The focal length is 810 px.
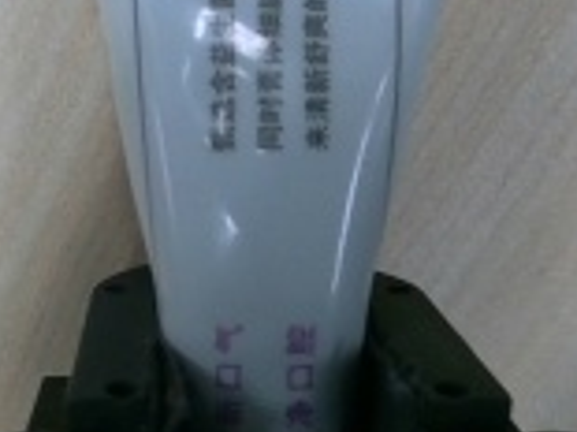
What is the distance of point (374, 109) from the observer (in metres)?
0.070

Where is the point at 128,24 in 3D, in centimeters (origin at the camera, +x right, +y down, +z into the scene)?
(-1.3, -1.6, 6.7)

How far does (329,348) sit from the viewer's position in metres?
0.075

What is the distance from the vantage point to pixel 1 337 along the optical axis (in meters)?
0.103

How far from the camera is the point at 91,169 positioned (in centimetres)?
9.8

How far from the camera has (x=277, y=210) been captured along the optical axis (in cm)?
7.0

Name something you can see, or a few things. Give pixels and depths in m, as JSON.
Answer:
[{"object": "tube", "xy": [273, 68], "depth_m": 0.067}]

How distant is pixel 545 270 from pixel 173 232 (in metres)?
0.062

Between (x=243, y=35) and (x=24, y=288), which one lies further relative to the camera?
(x=24, y=288)

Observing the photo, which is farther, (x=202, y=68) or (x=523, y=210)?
(x=523, y=210)

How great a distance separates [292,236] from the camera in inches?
2.80

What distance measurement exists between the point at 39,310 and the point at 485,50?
0.065 m

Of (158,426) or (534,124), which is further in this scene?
(534,124)

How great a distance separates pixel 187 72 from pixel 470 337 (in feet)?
0.214

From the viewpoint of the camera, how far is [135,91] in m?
0.068

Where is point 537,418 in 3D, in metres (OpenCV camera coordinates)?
(0.036, 0.030, 0.121)

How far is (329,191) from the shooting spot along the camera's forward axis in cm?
7.1
